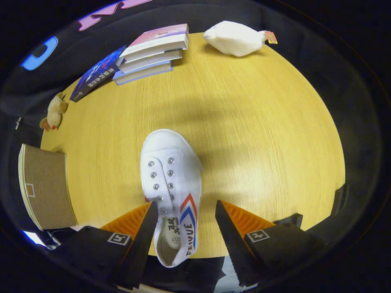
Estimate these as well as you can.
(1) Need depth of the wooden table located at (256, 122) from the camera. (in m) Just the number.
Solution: 0.210
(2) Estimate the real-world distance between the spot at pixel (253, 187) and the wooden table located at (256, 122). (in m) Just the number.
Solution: 0.123
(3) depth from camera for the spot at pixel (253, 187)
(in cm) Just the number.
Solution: 18.4
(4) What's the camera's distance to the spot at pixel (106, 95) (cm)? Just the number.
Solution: 29.9
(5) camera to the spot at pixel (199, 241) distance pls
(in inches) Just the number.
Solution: 6.7
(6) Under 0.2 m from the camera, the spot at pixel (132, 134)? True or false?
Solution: False
